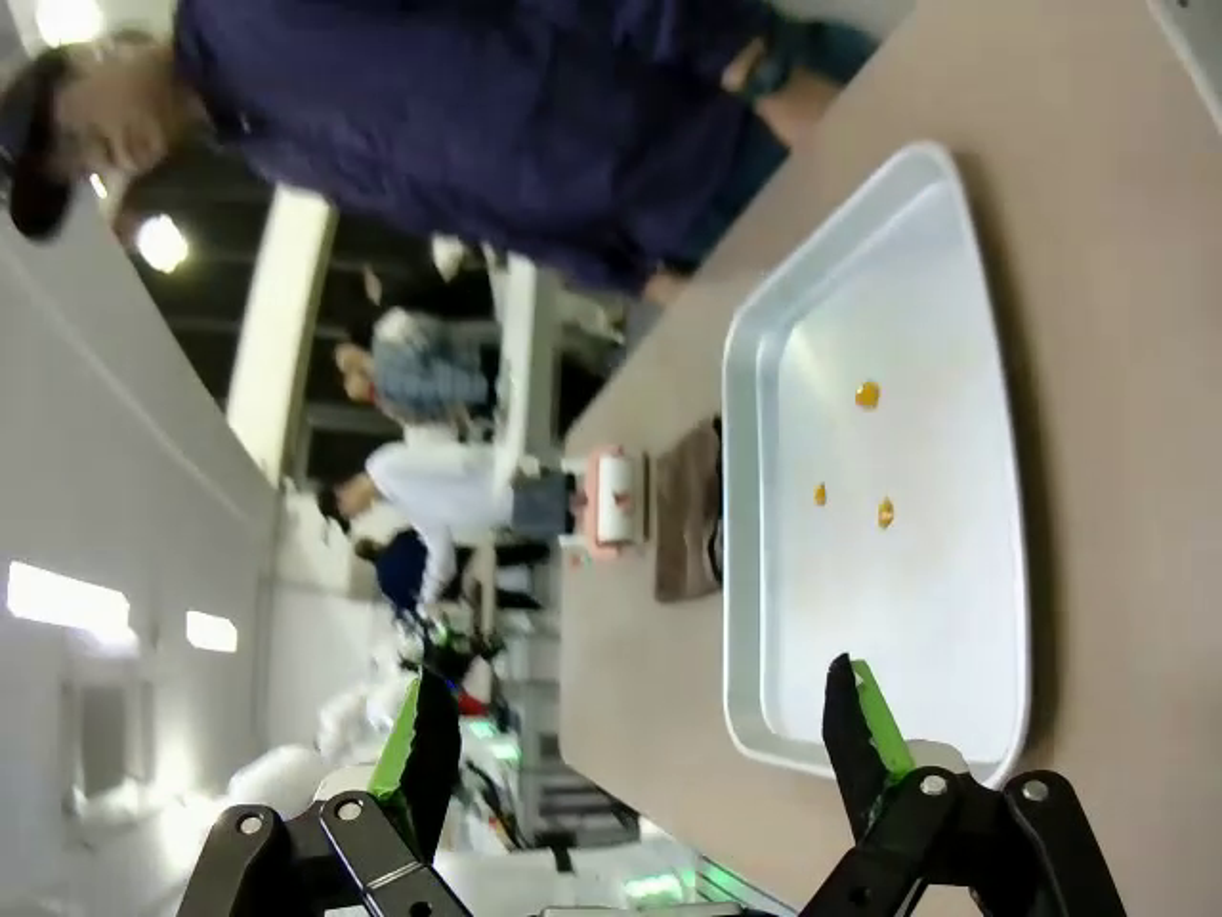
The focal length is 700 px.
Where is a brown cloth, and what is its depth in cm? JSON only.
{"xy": [684, 472], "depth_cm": 70.0}
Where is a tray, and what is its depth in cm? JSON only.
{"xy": [881, 304], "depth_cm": 41.7}
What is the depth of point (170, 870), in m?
2.852
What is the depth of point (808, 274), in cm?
49.0
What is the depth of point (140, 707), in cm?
280.3
